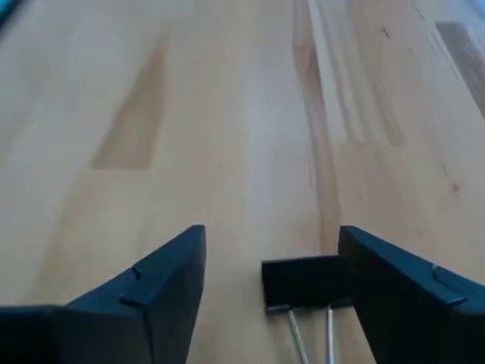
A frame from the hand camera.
the small black metal binder clip @ [305, 283] approach-axis distance ahead of gripper (m): 0.007
the small black metal binder clip @ [305, 283] lateral displacement relative to the gripper (m; count right as positive): +0.012
the small black metal binder clip @ [305, 283] up/down offset (gripper frame) (m; count up as positive): -0.023
